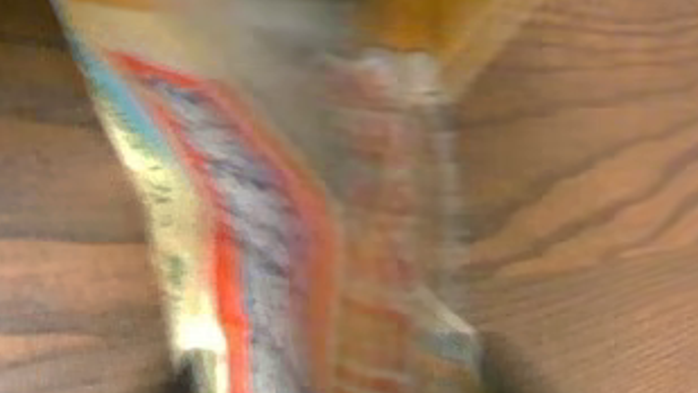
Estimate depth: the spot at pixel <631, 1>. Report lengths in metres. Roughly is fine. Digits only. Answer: 0.27
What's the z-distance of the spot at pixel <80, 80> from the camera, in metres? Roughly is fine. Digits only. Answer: 0.15
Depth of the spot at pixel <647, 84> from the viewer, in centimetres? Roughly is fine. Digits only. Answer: 29
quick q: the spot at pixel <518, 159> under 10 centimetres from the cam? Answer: no
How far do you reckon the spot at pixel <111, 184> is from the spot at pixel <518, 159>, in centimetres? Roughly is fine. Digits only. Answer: 14
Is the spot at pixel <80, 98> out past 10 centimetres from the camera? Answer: yes
